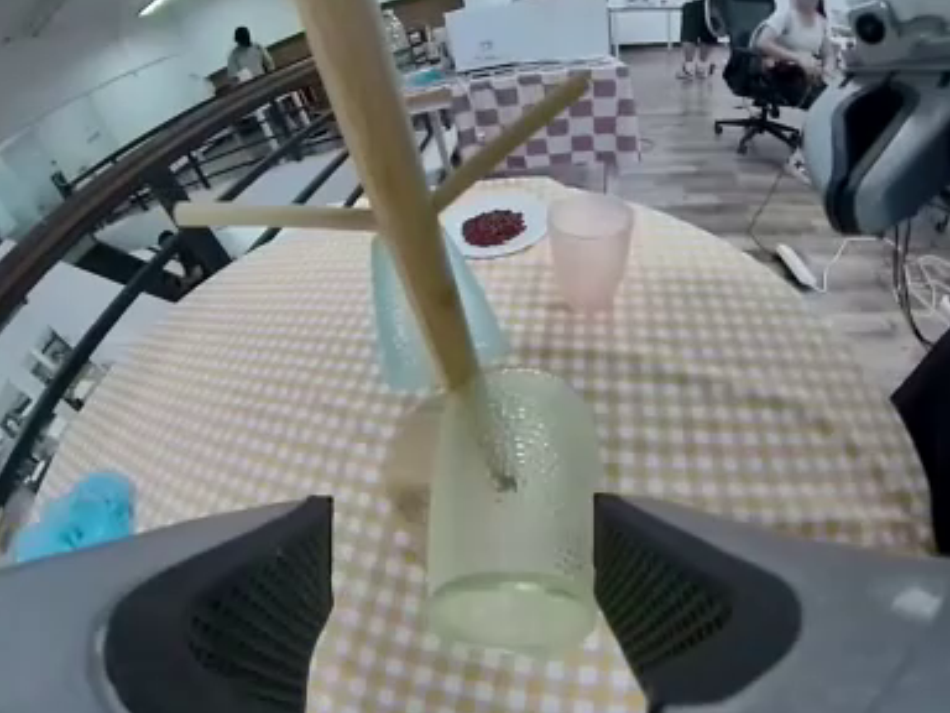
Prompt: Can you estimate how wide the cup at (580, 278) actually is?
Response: Approximately 0.064 m.

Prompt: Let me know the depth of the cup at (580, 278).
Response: Approximately 0.330 m.

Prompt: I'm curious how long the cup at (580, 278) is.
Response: Approximately 0.111 m.

